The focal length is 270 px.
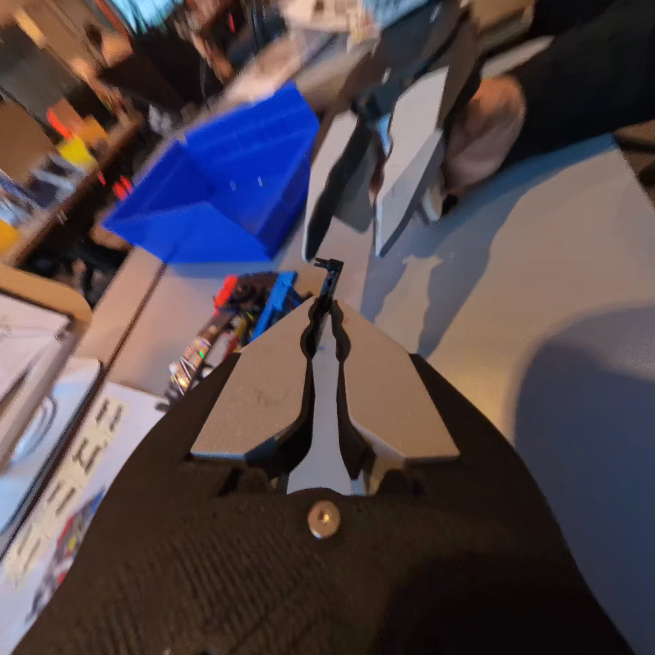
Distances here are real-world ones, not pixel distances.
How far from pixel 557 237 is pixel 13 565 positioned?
23.01 inches

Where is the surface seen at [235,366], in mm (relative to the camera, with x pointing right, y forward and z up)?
(-30, 89, -13)

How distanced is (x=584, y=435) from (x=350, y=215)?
0.615 feet

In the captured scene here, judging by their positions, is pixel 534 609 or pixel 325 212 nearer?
pixel 534 609

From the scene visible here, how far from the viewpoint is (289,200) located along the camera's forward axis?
332mm

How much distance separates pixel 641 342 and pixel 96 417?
1.678 ft

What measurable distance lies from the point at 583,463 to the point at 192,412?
7.32 inches

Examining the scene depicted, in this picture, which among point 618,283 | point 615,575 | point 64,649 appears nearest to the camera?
point 64,649

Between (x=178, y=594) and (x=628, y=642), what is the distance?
0.181 meters

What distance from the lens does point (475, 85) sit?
0.440ft

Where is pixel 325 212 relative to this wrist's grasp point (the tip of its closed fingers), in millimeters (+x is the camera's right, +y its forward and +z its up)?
(-1, 14, 55)

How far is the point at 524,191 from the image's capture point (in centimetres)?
23.6

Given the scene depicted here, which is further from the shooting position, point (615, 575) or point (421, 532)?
point (615, 575)

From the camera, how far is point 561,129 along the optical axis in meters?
0.216

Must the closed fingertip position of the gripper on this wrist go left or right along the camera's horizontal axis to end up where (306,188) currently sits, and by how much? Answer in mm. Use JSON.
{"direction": "left", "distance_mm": 27}

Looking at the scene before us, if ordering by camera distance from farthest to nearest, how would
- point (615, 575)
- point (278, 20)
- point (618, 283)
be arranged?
point (278, 20) → point (618, 283) → point (615, 575)

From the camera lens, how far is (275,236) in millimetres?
329

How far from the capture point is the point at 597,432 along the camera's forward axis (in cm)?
14.4

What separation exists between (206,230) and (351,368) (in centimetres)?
30.6

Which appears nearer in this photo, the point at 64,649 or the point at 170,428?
the point at 64,649

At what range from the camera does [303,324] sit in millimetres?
110

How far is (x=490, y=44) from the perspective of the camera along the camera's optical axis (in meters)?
0.329

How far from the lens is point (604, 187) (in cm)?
20.7

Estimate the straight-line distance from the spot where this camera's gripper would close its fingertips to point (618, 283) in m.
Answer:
0.184

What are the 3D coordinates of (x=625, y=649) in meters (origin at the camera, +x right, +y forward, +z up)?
(0.043, 0.040, -0.047)

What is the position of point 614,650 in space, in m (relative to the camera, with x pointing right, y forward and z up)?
(0.041, 0.040, -0.046)

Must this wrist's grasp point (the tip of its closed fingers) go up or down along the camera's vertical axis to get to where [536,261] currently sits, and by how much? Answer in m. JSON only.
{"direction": "up", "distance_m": 0.034}
